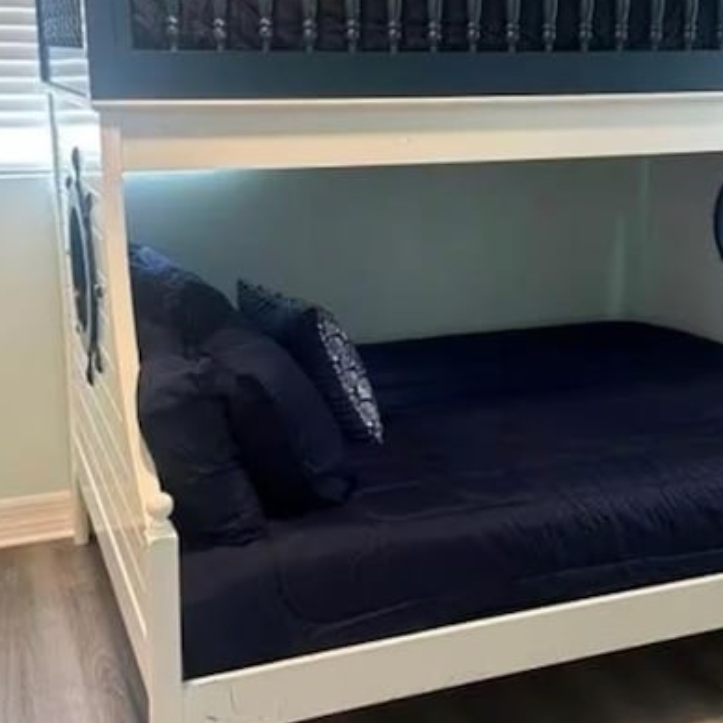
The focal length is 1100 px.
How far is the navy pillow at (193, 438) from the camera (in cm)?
189.7
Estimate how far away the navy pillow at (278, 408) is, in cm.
199.3
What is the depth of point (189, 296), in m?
2.29
